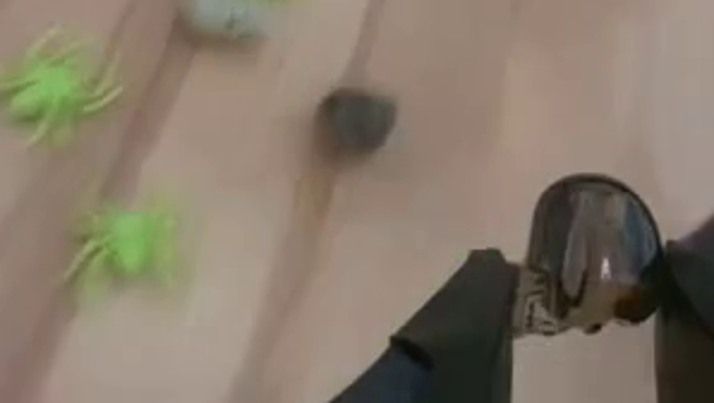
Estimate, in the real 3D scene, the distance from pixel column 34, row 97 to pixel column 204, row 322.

6.9 centimeters

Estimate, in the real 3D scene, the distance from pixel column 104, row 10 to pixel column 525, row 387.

15.6 centimeters

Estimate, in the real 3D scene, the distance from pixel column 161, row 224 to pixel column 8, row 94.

4.8 centimeters

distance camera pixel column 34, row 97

20.2 centimeters

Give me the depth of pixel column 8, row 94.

20.3 centimeters

